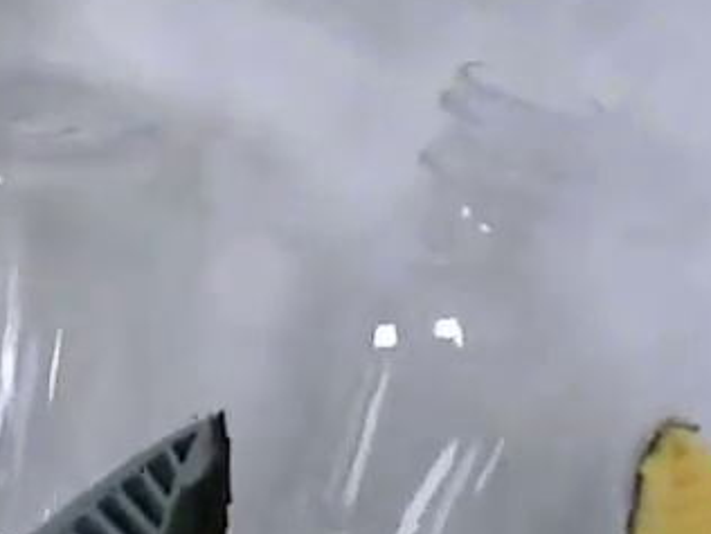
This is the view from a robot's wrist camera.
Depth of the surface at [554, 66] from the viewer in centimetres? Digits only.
14.0
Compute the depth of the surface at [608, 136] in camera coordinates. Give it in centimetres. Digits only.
14.1
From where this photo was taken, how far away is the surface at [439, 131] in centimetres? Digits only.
14.7
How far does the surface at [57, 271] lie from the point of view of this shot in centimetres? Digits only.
17.1
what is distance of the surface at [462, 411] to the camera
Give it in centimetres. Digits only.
16.2
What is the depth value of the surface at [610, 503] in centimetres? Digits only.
16.2
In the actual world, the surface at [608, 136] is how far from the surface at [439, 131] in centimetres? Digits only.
2.3
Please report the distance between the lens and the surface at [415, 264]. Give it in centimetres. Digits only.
15.5
